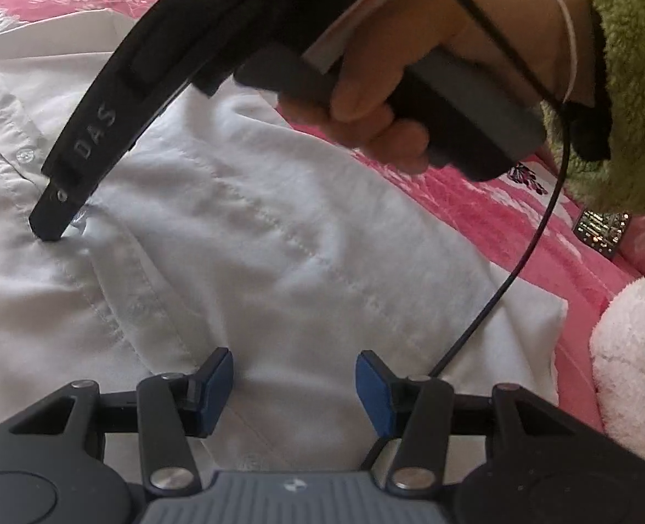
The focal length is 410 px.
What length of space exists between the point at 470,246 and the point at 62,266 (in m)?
0.25

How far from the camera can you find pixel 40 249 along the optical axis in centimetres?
15.2

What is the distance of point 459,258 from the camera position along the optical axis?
0.26 meters

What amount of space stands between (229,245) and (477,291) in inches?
6.02

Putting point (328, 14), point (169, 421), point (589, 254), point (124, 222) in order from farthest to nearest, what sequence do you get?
point (589, 254) → point (124, 222) → point (328, 14) → point (169, 421)

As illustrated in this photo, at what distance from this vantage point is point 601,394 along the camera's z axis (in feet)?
0.88

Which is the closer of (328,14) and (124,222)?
(328,14)

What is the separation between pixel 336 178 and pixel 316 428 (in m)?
0.17

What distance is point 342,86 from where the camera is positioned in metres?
0.14

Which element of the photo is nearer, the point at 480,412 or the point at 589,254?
the point at 480,412

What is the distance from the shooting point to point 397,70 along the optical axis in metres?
0.13

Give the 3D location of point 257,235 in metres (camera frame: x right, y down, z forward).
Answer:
(-0.033, -0.014, 0.210)

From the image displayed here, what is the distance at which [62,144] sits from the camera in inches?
4.83

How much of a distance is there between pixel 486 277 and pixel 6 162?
0.30 m

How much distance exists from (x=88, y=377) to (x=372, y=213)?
7.49 inches

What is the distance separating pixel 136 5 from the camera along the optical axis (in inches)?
20.20

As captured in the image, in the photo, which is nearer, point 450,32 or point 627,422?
point 450,32

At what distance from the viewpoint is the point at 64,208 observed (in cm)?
14.4

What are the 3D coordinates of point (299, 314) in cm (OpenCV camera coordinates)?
(-1.0, 2.4, 18.3)

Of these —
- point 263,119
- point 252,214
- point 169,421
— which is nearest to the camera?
point 169,421

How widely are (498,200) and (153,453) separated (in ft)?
1.38

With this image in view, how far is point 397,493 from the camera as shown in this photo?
0.196ft

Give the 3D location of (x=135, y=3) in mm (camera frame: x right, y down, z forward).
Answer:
(-297, -428, 525)
